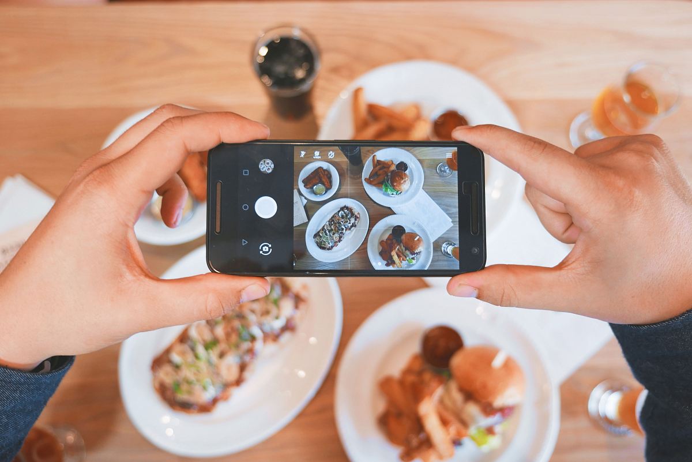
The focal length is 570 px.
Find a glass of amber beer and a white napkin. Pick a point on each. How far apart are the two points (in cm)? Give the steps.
Glass of amber beer: pixel (629, 105), depth: about 65.1 cm
White napkin: pixel (542, 324), depth: about 65.8 cm
Offset across the image: about 26.8 cm
Depth offset = 65.8 - 65.1 = 0.7 cm
Total distance = sqrt(offset across the image^2 + depth offset^2) = sqrt(26.8^2 + 0.7^2) = 26.8 cm
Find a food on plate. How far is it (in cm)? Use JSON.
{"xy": [225, 348], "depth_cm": 65.7}
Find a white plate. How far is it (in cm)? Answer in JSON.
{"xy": [246, 400], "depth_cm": 64.6}
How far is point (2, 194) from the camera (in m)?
0.669
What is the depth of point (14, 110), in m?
0.688
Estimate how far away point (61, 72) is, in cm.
69.1
